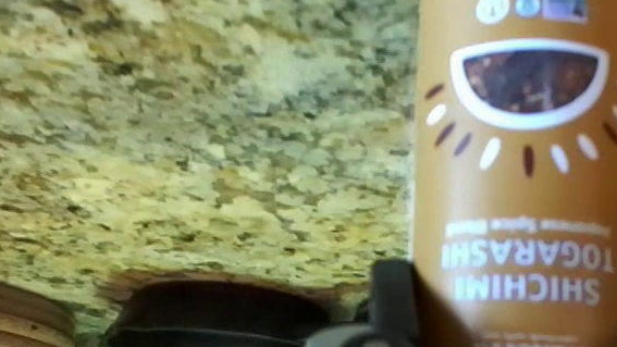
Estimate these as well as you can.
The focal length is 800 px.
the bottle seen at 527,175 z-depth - 147 millimetres
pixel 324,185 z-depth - 334 millimetres
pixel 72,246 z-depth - 445 millimetres
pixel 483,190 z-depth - 149 millimetres
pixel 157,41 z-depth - 249 millimetres
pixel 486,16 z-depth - 159 millimetres
